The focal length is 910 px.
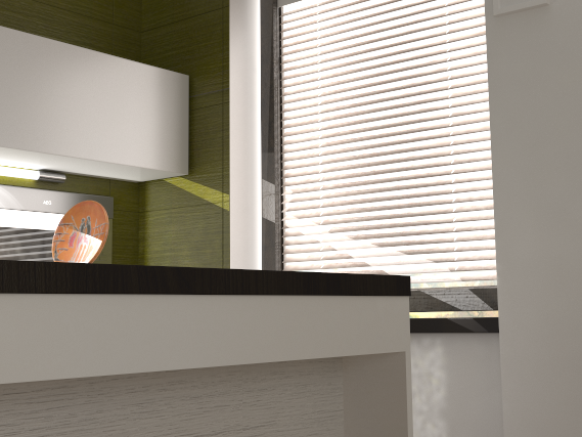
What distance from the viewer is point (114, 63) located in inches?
141

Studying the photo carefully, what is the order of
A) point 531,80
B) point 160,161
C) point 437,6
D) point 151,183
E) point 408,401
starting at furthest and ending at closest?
point 151,183
point 160,161
point 437,6
point 531,80
point 408,401

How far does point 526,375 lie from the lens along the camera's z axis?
271cm

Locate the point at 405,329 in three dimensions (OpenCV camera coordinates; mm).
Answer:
(298, 287, 2362)

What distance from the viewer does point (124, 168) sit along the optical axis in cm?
368

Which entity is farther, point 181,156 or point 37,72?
point 181,156

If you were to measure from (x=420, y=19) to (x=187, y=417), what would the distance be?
76.7 inches

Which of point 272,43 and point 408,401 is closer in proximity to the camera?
point 408,401

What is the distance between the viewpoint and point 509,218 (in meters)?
2.77

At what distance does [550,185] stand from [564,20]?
1.65 feet

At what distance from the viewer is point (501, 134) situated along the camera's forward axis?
2.81 m

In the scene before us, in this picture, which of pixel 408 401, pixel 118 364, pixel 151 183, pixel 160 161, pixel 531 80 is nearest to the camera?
pixel 118 364

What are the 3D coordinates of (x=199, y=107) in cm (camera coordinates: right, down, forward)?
(-39, -47, 387)

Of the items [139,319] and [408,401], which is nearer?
[139,319]

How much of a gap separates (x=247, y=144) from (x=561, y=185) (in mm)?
1530

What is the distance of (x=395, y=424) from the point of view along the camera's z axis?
2.36 meters

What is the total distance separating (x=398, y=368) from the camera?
2.36 metres

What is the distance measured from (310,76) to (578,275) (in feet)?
33.1

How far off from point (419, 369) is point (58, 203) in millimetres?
1632

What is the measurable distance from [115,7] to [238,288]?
2508mm

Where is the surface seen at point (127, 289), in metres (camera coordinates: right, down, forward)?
(-0.30, 0.13, 1.67)

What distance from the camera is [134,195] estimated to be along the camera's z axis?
13.3 feet

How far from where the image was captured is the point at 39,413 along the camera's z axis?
175 centimetres
